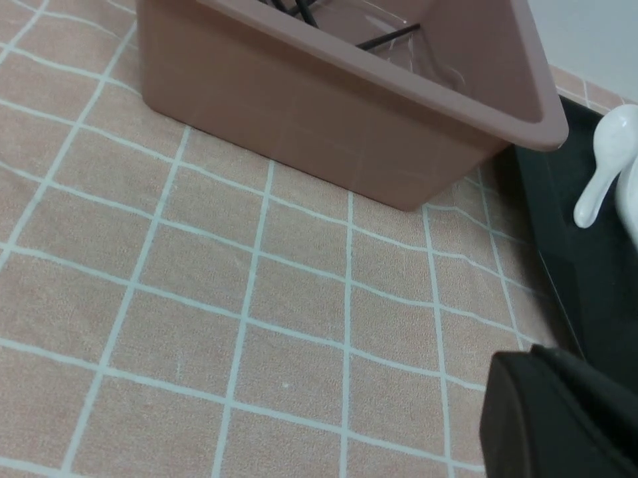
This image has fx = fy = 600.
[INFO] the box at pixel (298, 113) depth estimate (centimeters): 28.7
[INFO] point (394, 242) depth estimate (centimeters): 32.0
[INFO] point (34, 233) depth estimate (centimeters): 23.4
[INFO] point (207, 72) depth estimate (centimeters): 27.6
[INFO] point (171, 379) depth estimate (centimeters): 21.7
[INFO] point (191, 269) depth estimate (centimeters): 25.4
